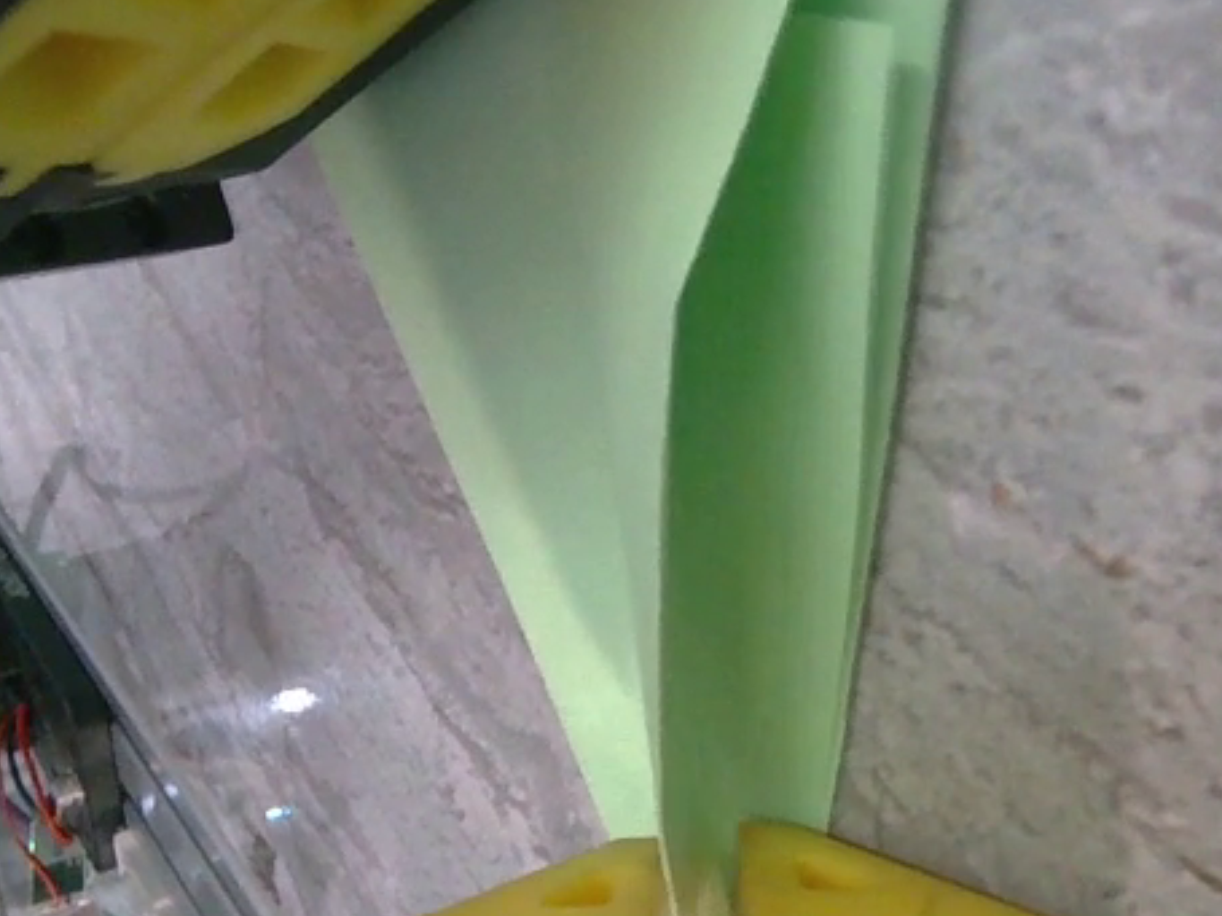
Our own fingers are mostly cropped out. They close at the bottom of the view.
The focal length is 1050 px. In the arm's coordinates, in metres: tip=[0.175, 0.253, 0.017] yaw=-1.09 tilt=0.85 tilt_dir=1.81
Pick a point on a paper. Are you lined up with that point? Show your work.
Paper: at (764, 458)
Going straight down, the gripper lands at: (753, 857)
Gap right in the picture ≈ 0.003 m
Gap up in the picture ≈ 0.039 m
Picture right, in the arm's axes = (cos(yaw), sin(yaw)) = (cos(-1.09), sin(-1.09)) = (0.462, -0.887)
Picture up, in the arm's axes = (-sin(yaw), cos(yaw)) = (0.887, 0.462)
Move = gap right × picture right + gap up × picture up = 0.003 × (0.462, -0.887) + 0.039 × (0.887, 0.462) = (0.036, 0.015) m
Goal = tip + move = (0.175, 0.253) + (0.036, 0.015) = (0.211, 0.268) m
Distance to move = √(0.036² + 0.015²) = 0.039 m
Lined up (within 0.02 m)? 0.039 ≥ 0.02, so no
